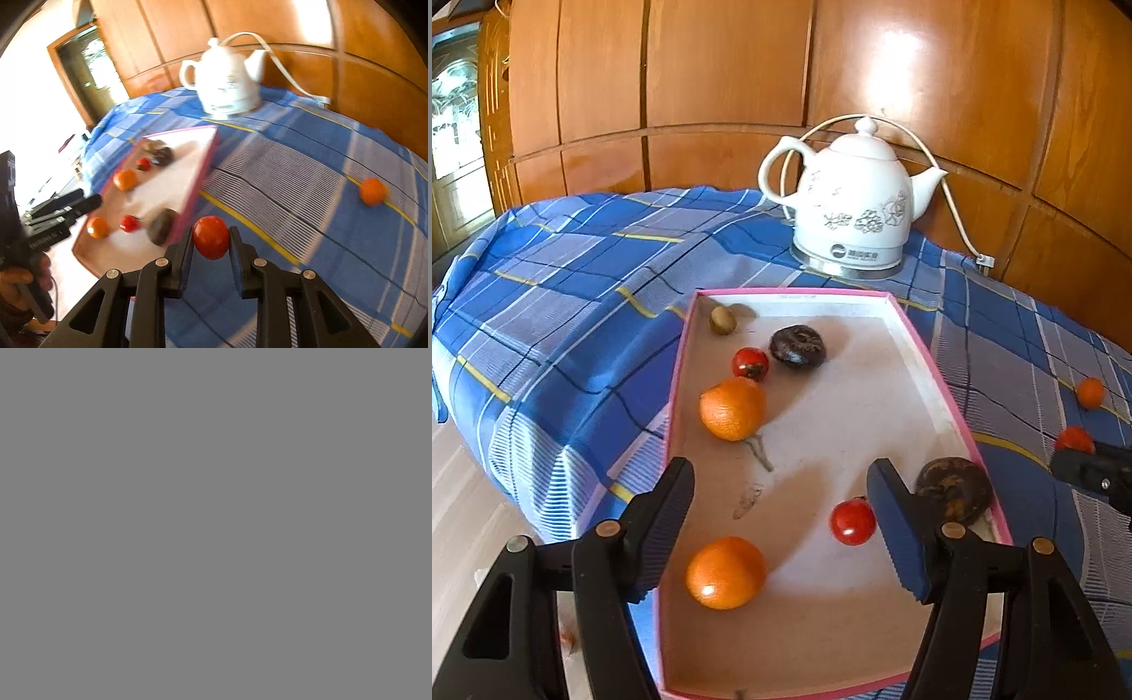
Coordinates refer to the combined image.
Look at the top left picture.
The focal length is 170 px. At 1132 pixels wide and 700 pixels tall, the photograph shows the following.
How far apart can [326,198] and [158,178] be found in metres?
0.266

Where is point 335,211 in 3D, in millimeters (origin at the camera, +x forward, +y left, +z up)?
(162, -157, -32)

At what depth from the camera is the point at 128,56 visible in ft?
2.506

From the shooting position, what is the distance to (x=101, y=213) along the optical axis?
252mm

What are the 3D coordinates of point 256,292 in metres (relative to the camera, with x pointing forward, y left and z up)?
(0.063, -0.021, -0.049)

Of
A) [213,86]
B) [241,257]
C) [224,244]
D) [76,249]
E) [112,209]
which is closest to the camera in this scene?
[241,257]

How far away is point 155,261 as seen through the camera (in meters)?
0.076

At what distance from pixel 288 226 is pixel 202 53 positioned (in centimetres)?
64.1

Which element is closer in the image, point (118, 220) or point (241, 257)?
point (241, 257)

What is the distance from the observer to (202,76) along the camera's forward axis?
1.015 feet

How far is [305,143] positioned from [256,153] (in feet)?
0.298

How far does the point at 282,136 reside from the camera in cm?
26.7

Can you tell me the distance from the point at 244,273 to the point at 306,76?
0.469 m

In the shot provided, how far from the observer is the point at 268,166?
0.233 m

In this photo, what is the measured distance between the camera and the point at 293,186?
20.1cm

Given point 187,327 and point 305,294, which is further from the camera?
point 187,327

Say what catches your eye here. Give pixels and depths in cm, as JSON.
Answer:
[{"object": "tray", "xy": [202, 166], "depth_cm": 23.5}, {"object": "red tomato", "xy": [211, 237], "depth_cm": 10.3}]

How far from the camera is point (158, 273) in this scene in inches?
2.68
